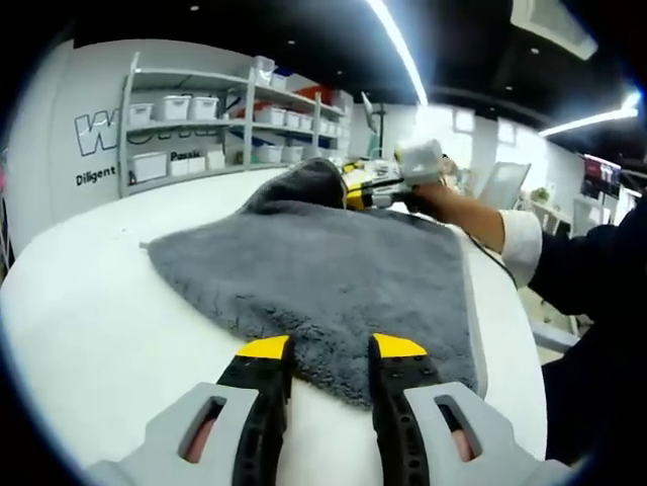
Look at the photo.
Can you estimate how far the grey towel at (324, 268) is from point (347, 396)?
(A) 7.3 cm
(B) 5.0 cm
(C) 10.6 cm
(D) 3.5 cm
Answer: C
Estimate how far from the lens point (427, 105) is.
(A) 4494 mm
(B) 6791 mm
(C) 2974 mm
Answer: A
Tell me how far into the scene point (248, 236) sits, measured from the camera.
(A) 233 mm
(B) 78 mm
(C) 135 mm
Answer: A
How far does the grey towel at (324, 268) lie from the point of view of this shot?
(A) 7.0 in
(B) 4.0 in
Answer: A
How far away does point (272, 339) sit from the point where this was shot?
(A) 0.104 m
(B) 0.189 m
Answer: A
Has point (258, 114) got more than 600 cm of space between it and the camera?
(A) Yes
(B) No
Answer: B
